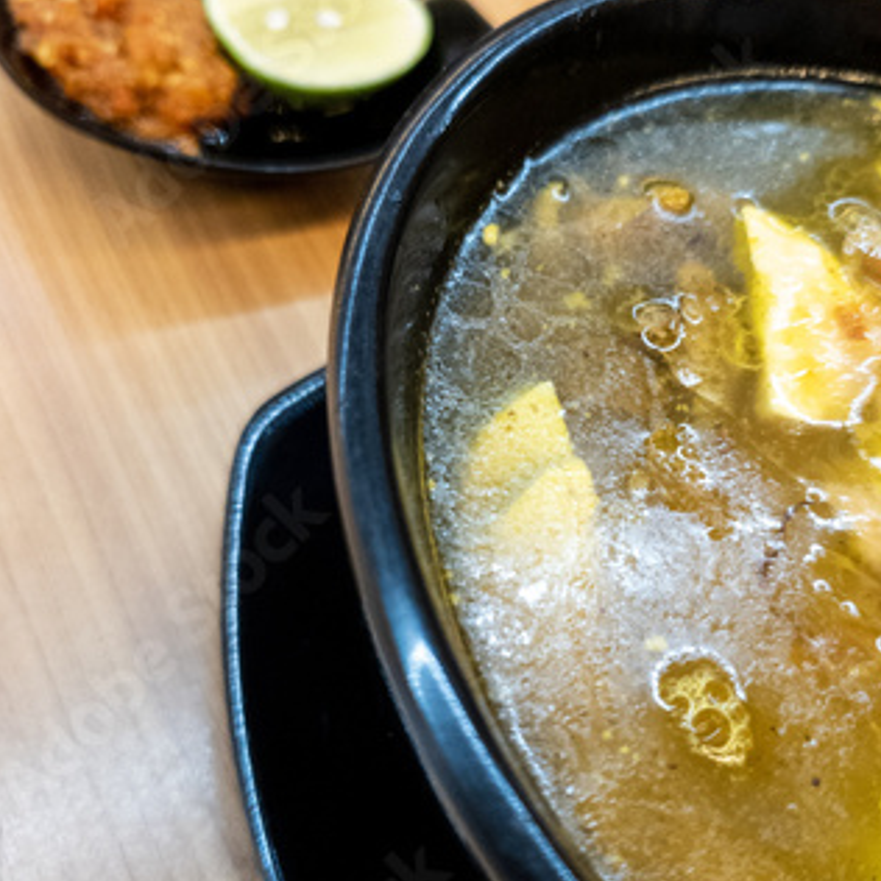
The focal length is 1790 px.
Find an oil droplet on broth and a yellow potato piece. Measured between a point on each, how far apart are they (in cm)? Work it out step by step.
Oil droplet on broth: pixel (706, 706), depth ~ 20.8 cm
Yellow potato piece: pixel (807, 324), depth ~ 23.7 cm
Offset in the image plane ~ 4.9 cm
Depth offset = 23.7 - 20.8 = 2.9 cm
Distance = sqrt(offset in the image plane**2 + depth offset**2) = sqrt(4.9**2 + 2.9**2) = 5.7 cm
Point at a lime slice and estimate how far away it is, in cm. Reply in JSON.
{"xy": [316, 20], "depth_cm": 29.7}
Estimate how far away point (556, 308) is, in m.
0.23
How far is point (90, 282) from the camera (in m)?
0.27
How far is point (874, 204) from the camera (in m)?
0.26
